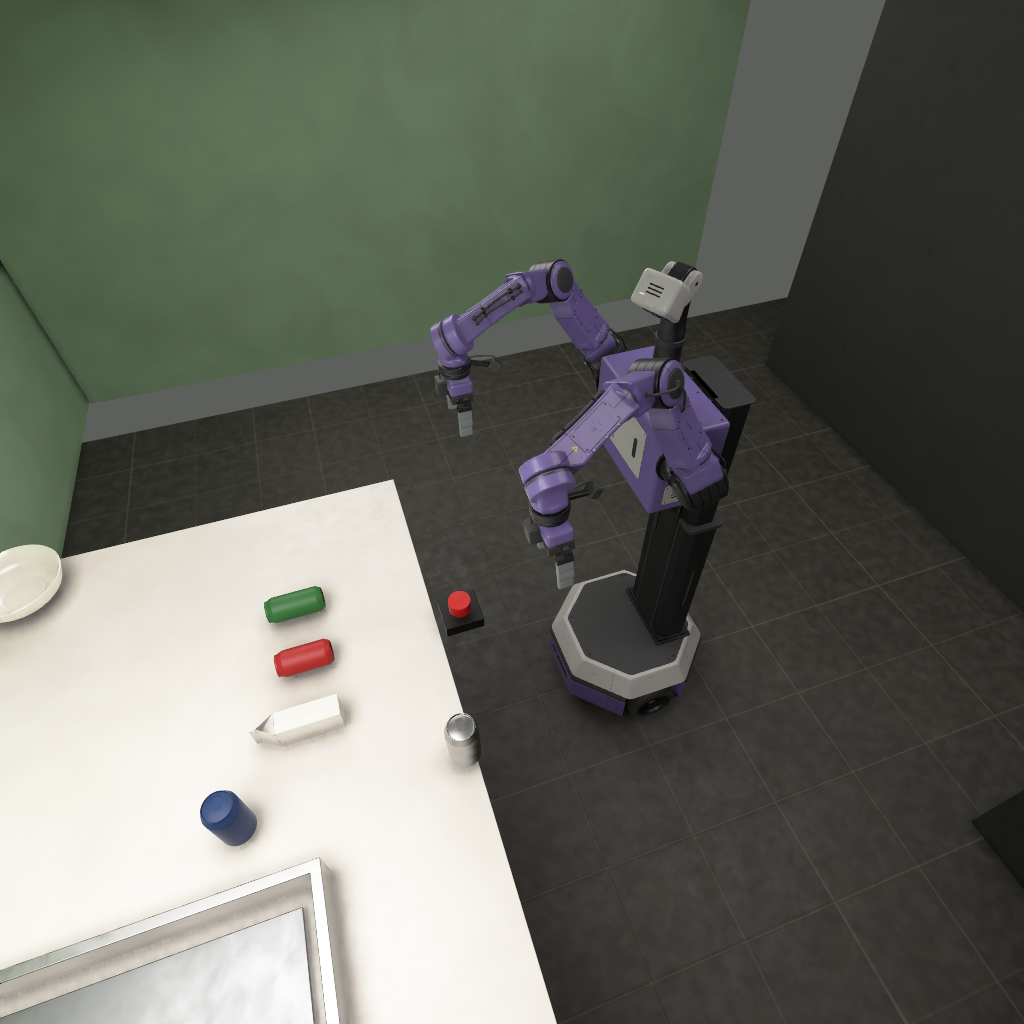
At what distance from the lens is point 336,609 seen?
60.30 inches

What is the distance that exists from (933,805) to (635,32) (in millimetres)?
3536

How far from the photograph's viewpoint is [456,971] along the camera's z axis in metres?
1.051

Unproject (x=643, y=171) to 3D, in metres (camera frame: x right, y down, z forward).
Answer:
(0.748, -1.936, 3.626)

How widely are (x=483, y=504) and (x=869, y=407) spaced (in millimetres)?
1893

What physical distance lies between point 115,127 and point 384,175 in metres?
1.158

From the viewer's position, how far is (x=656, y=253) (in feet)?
13.242

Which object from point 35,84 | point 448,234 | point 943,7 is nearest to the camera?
point 943,7

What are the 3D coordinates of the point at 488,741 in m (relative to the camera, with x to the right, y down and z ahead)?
(-0.082, 0.801, 2.226)

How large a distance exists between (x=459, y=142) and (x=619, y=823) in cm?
314.3

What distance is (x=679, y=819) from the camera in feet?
6.710

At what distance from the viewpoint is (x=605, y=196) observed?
3658mm

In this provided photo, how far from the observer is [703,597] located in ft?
8.584

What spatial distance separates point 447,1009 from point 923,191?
10.055 feet

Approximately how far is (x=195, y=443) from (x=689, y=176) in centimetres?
315.8

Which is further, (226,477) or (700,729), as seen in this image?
(226,477)

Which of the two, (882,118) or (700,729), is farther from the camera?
(882,118)

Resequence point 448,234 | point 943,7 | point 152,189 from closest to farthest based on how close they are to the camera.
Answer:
1. point 943,7
2. point 152,189
3. point 448,234

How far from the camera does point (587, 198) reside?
3.632 m

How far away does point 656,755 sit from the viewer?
2.184 m

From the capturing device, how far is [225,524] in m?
1.721

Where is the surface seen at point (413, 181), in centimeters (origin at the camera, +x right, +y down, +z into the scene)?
(-50.5, -169.3, 326.6)

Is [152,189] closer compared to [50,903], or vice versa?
[50,903]
